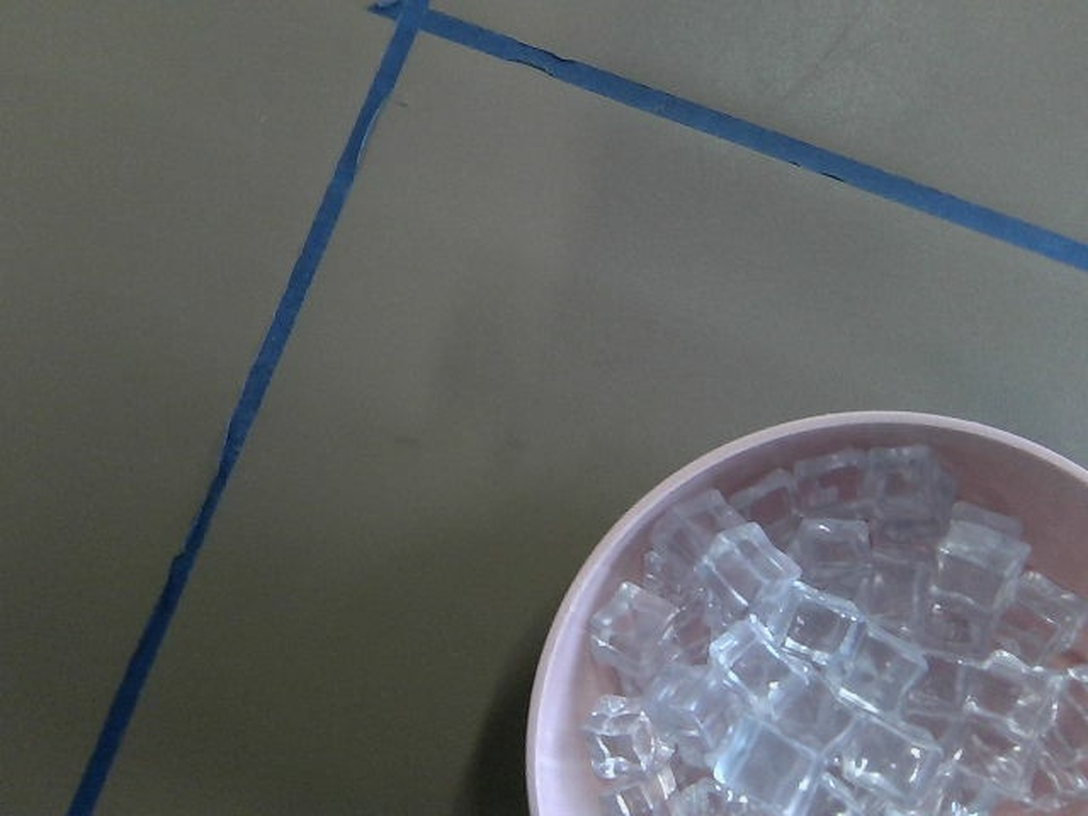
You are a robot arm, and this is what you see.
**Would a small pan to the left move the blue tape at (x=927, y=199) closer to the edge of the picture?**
yes

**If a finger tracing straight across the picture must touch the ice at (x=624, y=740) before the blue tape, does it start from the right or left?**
left

